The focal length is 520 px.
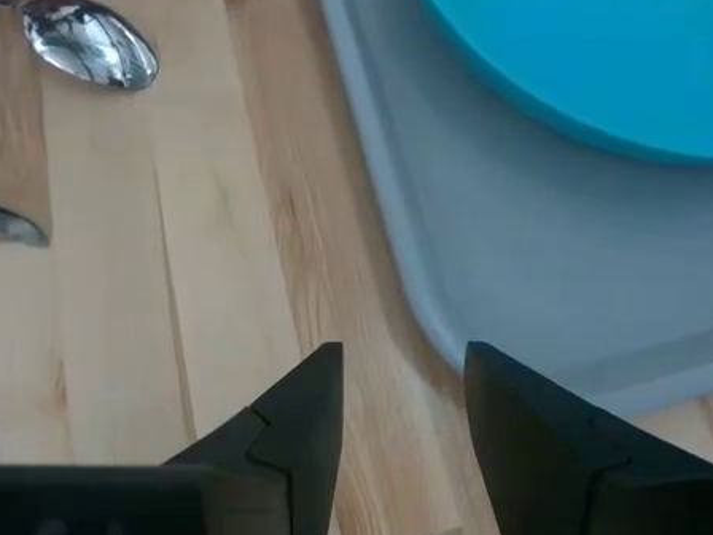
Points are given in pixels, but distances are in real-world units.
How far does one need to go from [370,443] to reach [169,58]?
0.192 m

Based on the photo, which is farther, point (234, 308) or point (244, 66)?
point (244, 66)

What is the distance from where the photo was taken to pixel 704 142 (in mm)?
243

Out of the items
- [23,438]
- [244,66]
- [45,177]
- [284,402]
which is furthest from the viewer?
[244,66]

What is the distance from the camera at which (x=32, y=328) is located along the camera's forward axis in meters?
0.194

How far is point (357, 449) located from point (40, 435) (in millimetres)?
114

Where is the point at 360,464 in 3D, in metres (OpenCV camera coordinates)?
(0.001, 0.073, 0.190)

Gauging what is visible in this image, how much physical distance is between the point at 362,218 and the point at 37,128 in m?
0.145

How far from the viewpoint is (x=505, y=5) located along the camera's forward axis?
261 mm

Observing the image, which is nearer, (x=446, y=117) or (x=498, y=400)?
(x=498, y=400)

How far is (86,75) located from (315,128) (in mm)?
103

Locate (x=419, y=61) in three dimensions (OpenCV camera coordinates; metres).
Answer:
(0.030, -0.100, 0.251)

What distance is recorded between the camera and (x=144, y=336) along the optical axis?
0.197 m

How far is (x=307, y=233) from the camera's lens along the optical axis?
0.713 ft

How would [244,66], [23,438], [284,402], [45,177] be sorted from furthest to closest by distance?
[244,66] → [45,177] → [23,438] → [284,402]

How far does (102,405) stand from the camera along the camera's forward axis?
0.615 ft

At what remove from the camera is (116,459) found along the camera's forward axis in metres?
0.183

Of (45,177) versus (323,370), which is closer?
(323,370)

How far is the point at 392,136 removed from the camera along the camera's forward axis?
0.234 meters

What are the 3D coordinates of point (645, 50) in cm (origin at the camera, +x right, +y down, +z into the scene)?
(14.9, -11.2, 26.5)

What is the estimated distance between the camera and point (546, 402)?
76 millimetres

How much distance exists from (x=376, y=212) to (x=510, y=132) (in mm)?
77

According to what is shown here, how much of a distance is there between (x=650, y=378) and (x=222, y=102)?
8.39 inches
